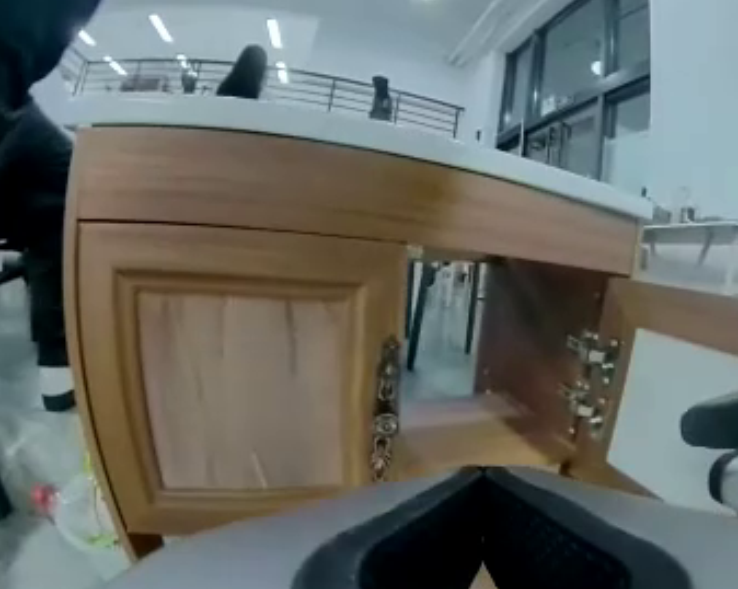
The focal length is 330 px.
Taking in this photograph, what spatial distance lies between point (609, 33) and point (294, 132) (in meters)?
4.839

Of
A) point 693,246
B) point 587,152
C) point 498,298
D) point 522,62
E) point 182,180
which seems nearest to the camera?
point 182,180

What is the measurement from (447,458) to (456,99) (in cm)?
687.2

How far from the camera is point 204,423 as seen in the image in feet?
0.926

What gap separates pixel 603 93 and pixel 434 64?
3800 mm

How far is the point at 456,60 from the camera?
18.240 ft

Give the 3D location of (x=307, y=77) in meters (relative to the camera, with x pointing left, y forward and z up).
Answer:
(1.286, 5.569, 3.824)

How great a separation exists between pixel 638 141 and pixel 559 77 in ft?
6.688

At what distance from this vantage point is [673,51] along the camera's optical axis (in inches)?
64.86

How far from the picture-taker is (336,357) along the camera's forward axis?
289mm

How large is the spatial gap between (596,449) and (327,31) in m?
7.167

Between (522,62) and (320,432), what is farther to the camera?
(522,62)

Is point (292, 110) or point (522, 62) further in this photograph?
point (522, 62)

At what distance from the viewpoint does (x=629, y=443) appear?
270 mm

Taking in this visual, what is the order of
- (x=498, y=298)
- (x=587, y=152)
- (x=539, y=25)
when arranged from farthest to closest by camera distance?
1. (x=539, y=25)
2. (x=587, y=152)
3. (x=498, y=298)

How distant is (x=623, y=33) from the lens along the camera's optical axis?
256.1 cm

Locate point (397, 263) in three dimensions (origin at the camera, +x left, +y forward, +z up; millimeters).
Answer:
(-23, 279, 26)

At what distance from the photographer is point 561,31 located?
11.961 feet

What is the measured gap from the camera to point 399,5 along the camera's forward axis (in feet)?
15.547

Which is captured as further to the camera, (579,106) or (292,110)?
(579,106)

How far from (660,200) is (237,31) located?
7116mm

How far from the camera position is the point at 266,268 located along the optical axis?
0.882 ft

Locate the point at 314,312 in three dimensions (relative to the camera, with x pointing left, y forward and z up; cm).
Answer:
(4.5, 28.1, -1.4)
